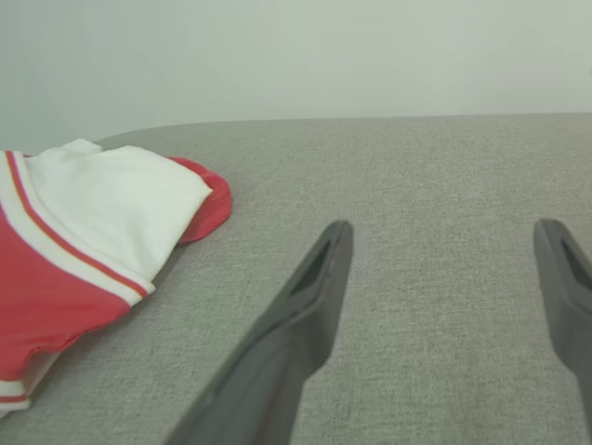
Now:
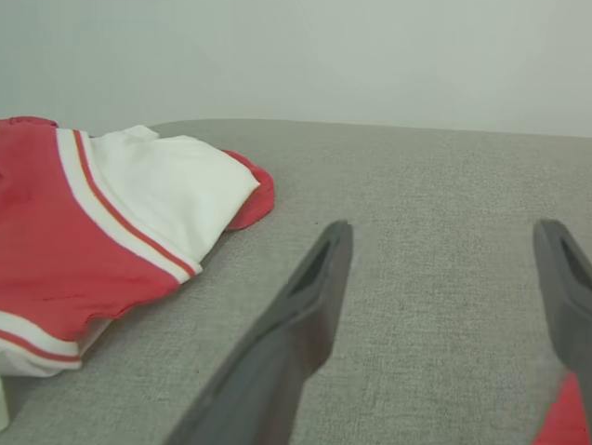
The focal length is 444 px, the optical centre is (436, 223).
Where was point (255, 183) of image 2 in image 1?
[207, 190]
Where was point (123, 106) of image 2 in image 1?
[72, 121]
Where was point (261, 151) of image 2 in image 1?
[215, 155]
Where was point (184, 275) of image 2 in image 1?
[135, 296]
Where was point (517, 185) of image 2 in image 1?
[487, 168]
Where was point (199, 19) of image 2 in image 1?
[143, 22]
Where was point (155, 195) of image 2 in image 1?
[99, 213]
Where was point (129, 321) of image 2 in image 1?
[80, 351]
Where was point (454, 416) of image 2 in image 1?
[436, 419]
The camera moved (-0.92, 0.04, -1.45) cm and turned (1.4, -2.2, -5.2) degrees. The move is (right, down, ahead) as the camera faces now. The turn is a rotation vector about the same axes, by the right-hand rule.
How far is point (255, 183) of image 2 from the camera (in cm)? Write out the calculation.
Match in image 1: (207, 190)
Lens distortion: small
Corrected for the turn = (207, 190) rotated by (-1.4, 2.2, 5.2) degrees = (232, 182)
Disparity in x = 232 − 255 = -23 px
Pixels from centre = 232 − 436 = -204 px
Depth = (focal length × move right − pixels from centre × move ahead) / disparity = (444 × (-0.92) − (-204) × (-1.45)) / (-23) = (-408.48 − 295.8) / (-23) = -704.28 / (-23) = 30.6 cm
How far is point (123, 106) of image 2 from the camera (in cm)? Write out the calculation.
Match in image 1: (72, 121)
Lens distortion: too large to triangulate
Estimated depth ≈ 66.1 cm
